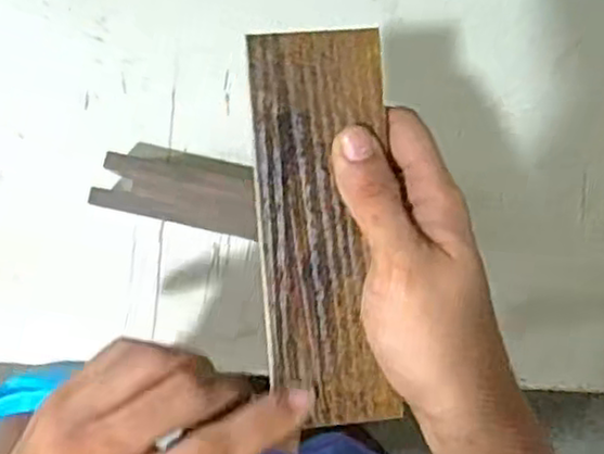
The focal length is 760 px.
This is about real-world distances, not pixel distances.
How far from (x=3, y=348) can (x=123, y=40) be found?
0.938 ft

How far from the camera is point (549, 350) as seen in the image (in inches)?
26.68

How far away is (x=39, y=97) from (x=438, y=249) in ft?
1.55

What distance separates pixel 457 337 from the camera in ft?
1.02

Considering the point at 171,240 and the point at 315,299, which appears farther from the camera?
the point at 171,240

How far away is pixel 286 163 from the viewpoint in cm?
33.3

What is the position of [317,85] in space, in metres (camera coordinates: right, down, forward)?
(0.007, -0.062, 0.331)

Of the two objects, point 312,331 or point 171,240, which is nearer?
point 312,331

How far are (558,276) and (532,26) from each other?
0.743 feet

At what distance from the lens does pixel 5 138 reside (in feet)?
2.19

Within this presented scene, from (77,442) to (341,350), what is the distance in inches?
4.73

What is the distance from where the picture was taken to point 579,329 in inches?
26.56

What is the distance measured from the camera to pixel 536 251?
27.03 inches

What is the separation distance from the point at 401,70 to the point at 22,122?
335 mm

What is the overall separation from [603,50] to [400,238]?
44.6 centimetres

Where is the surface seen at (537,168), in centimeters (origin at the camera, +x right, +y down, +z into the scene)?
(21.2, -5.2, 67.9)

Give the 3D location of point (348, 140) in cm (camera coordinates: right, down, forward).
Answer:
(2.0, -3.7, 32.3)

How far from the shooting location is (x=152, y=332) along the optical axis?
0.66 metres

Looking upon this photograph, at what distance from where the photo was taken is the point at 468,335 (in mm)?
317

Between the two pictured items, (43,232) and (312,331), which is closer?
(312,331)

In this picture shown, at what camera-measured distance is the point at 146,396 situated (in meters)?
0.33
